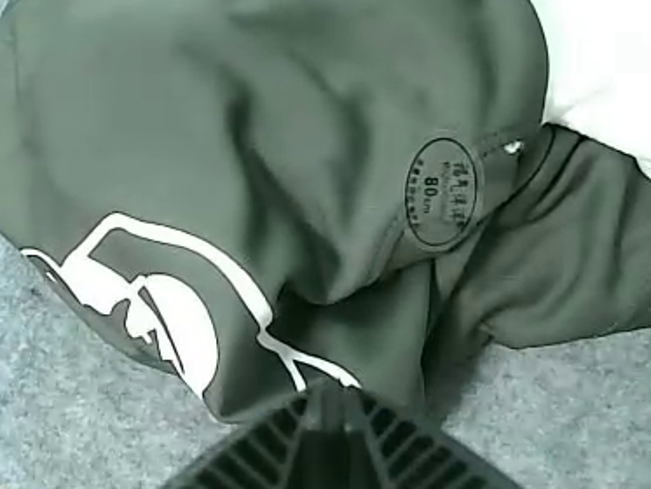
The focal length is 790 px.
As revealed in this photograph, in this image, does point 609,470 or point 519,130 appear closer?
point 519,130

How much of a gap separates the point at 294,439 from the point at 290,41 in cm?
14.6

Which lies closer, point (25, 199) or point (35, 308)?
point (25, 199)

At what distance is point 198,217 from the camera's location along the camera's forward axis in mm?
225

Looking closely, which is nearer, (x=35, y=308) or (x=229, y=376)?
(x=229, y=376)

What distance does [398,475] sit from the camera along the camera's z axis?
104mm

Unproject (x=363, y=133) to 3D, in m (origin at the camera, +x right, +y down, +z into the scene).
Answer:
(0.011, -0.032, 0.231)

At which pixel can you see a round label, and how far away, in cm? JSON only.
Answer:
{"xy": [447, 184], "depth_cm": 22.9}

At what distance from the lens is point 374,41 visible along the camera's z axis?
0.761ft

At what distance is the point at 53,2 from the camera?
0.26m

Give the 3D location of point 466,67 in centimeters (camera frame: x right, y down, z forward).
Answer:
(4.1, -5.2, 22.9)

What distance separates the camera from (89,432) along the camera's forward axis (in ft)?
1.06

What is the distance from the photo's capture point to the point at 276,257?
226 millimetres

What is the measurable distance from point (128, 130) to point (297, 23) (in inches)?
2.29

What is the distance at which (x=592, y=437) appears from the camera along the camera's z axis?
258 millimetres

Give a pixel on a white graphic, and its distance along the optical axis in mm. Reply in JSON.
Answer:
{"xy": [145, 297], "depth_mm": 244}

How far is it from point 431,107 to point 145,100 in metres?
0.08

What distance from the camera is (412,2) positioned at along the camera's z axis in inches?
9.18

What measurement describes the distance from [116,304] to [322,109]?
9.1 cm
